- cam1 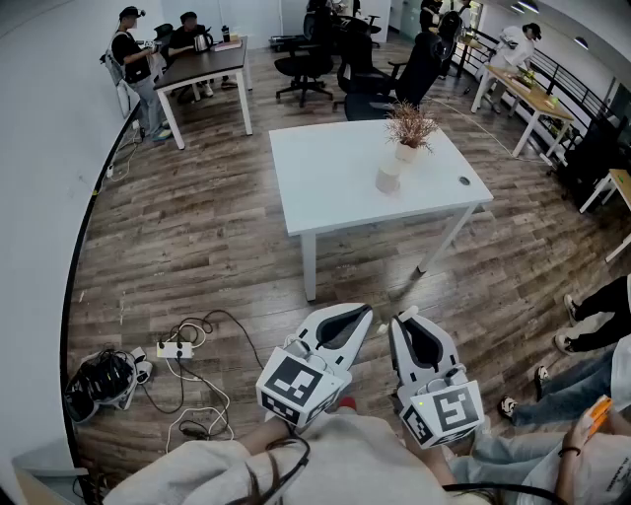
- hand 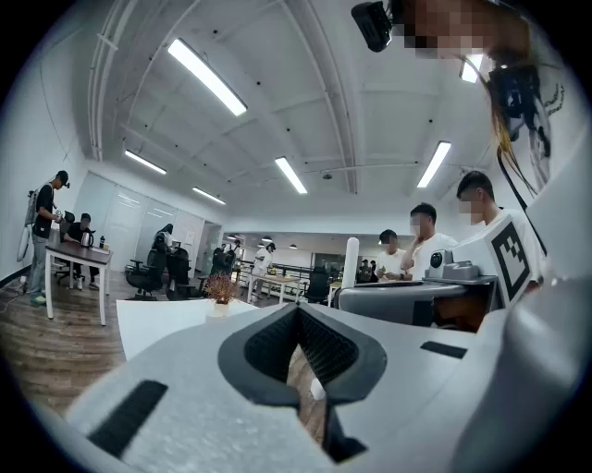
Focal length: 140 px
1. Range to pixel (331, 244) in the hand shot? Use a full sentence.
The depth of pixel (331, 244) in the hand shot is 5.04 meters.
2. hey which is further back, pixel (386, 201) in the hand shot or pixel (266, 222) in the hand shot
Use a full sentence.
Between pixel (386, 201) in the hand shot and pixel (266, 222) in the hand shot, the greater distance from the camera belongs to pixel (266, 222) in the hand shot.
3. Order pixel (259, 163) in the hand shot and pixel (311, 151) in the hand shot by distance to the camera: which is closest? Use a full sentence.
Between pixel (311, 151) in the hand shot and pixel (259, 163) in the hand shot, the nearer to the camera turns out to be pixel (311, 151) in the hand shot.
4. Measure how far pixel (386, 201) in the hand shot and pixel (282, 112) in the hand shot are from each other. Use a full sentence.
Going straight from pixel (386, 201) in the hand shot to pixel (282, 112) in the hand shot covers 3.40 meters.
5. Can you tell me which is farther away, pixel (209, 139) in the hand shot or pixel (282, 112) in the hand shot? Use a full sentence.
Out of pixel (209, 139) in the hand shot and pixel (282, 112) in the hand shot, the one further from the camera is pixel (209, 139) in the hand shot.
